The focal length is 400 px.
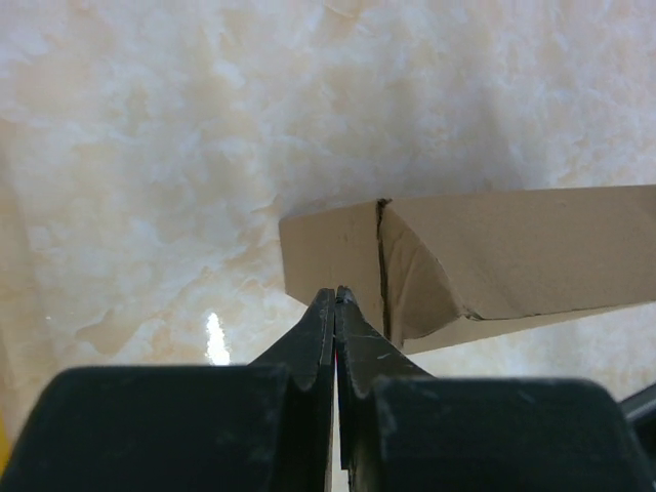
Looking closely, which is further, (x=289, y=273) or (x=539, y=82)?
(x=539, y=82)

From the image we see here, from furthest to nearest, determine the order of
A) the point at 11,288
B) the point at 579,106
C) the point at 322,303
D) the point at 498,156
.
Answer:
the point at 579,106 > the point at 498,156 > the point at 11,288 > the point at 322,303

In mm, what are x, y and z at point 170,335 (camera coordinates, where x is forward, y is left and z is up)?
(298, 122, -67)

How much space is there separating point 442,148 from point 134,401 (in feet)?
1.231

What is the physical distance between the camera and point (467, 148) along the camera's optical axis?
0.383 meters

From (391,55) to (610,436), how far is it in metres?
0.373

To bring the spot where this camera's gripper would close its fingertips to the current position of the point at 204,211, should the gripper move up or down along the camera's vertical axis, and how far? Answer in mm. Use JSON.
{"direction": "up", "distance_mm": 46}

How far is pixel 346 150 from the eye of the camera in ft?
1.121

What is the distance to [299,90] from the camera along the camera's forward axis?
1.073 feet

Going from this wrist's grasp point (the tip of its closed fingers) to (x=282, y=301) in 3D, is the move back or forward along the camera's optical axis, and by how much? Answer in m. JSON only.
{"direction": "forward", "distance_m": 0.177}

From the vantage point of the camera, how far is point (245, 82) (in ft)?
1.024

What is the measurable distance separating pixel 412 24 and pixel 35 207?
0.338 meters

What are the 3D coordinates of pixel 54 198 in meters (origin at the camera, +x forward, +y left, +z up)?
(0.271, 0.191, 0.033)

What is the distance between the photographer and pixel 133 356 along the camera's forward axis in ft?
0.950

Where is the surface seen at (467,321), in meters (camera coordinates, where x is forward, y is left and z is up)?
(0.129, -0.044, -0.024)

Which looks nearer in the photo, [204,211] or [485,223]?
[485,223]

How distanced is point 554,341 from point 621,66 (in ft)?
1.055

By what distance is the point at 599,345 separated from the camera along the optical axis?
448 mm

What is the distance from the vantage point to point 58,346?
0.898 ft

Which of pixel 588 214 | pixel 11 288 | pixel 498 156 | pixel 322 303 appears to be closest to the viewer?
pixel 322 303

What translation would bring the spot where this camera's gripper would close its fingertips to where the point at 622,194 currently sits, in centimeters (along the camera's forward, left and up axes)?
(5.0, -14.5, 4.5)

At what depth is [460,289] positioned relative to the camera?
0.132 m

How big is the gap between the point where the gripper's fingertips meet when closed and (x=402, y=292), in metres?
0.028

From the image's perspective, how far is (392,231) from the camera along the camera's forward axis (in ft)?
0.522

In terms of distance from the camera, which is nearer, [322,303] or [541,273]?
[322,303]

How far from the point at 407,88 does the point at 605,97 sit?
25.3 centimetres

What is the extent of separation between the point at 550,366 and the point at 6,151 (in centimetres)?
51.4
